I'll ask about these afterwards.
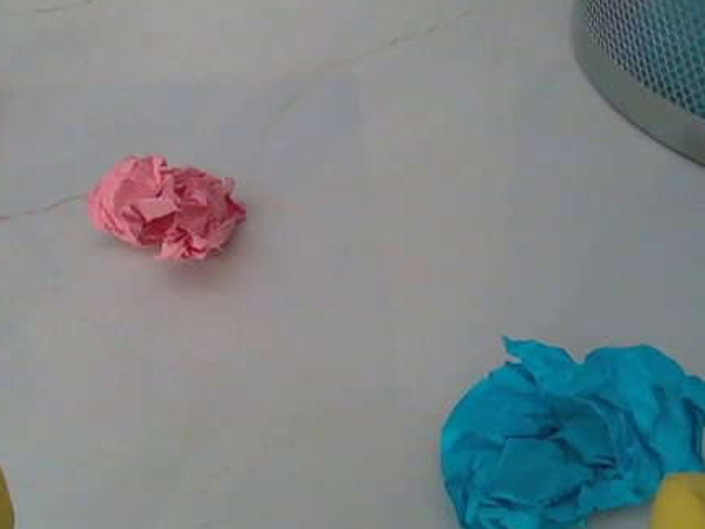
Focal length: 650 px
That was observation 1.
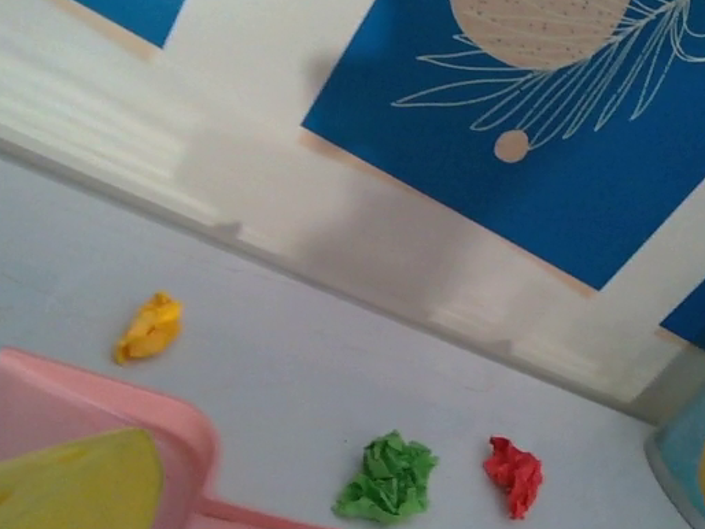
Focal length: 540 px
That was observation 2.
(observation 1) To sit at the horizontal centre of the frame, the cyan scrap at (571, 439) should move left.
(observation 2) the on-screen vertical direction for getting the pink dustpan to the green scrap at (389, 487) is down
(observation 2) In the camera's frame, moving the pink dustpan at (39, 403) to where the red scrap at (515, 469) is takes 27.8 cm to the right, 10.1 cm down and 16.6 cm forward.
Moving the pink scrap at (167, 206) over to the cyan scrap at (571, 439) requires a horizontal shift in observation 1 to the right.
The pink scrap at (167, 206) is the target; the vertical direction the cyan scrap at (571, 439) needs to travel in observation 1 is up.
